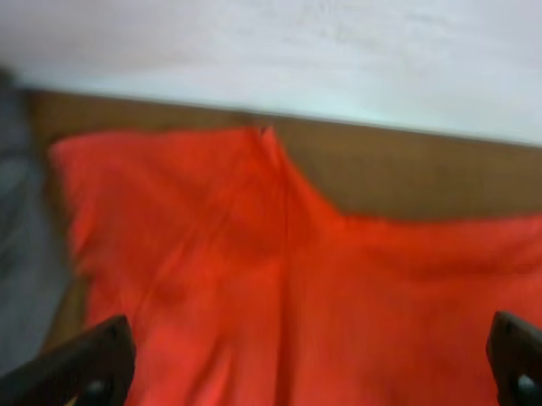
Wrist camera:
If this photo were mirrored left to right, would the part of the grey garment at column 10, row 271 end up on the left half?

no

With col = int(2 * x / width), which index would the grey garment at column 10, row 271 get, column 1 or column 0?

column 0

